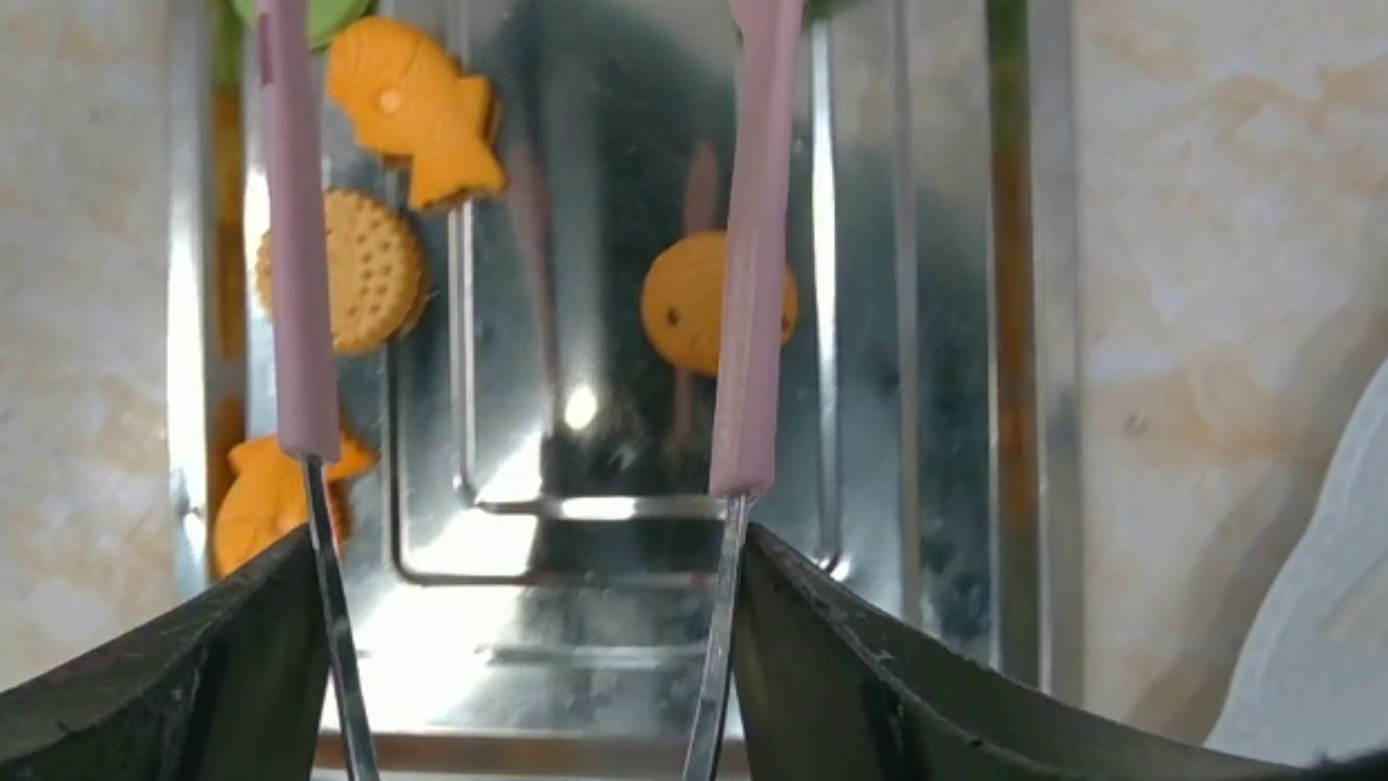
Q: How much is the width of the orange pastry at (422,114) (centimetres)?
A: Something like 3.4 centimetres.
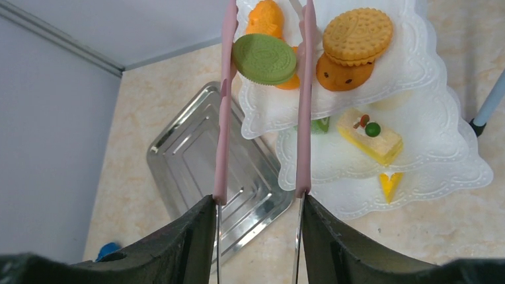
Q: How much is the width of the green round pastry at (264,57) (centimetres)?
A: Something like 3.5 centimetres.
